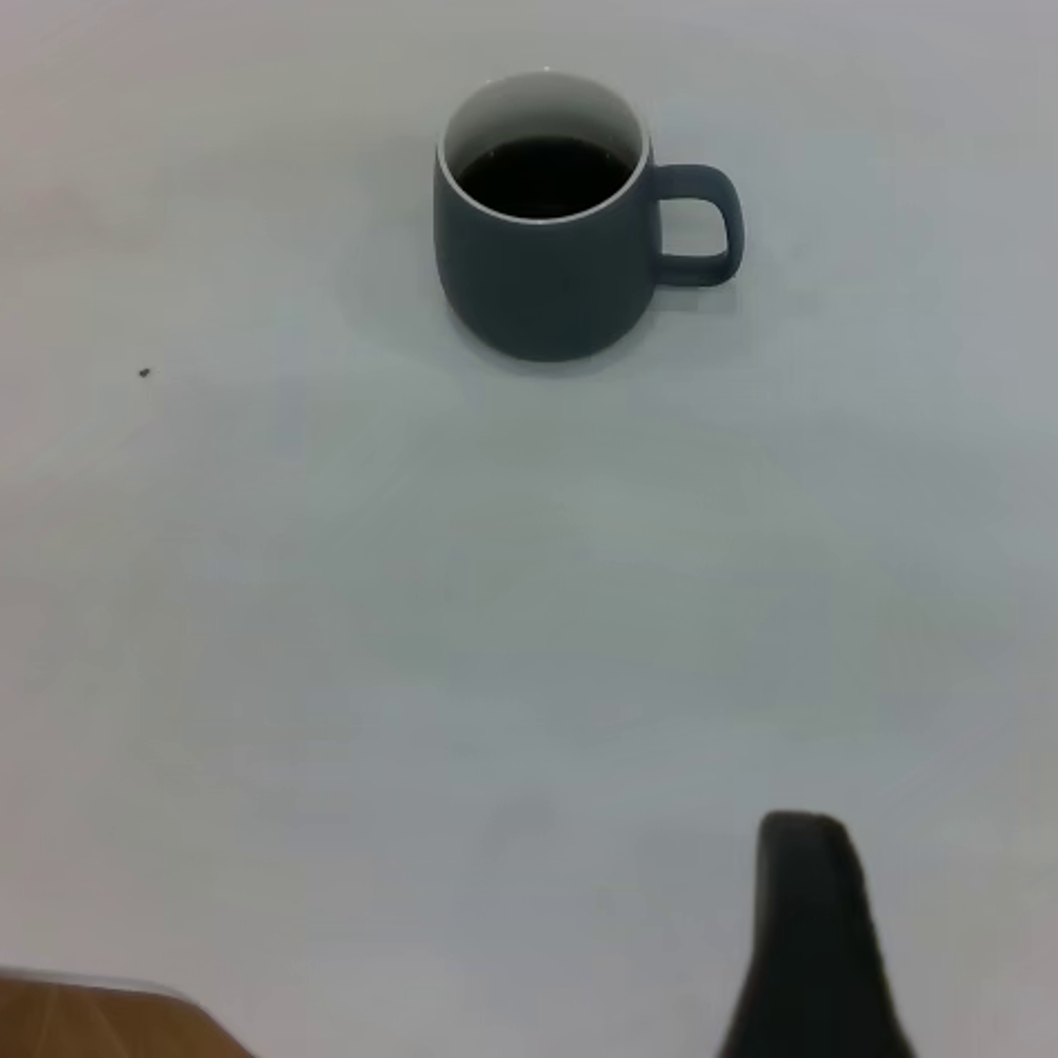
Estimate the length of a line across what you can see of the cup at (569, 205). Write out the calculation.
True size ≈ 11.0 cm
Endpoints: (501, 81), (634, 323)
Size in the image = √((634 - 501)² + (323 - 81)²) = 276 px
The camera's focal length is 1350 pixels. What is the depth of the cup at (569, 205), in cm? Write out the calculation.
Depth = focal length · true size / size in the image = 1350 · 11.0 / 276 = 53.8 cm
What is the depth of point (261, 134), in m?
0.639
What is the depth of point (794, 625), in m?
0.520
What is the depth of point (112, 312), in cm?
58.9
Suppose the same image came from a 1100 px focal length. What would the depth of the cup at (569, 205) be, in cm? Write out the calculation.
Depth = focal length · true size / size in the image = 1100 · 11.0 / 276 = 43.8 cm
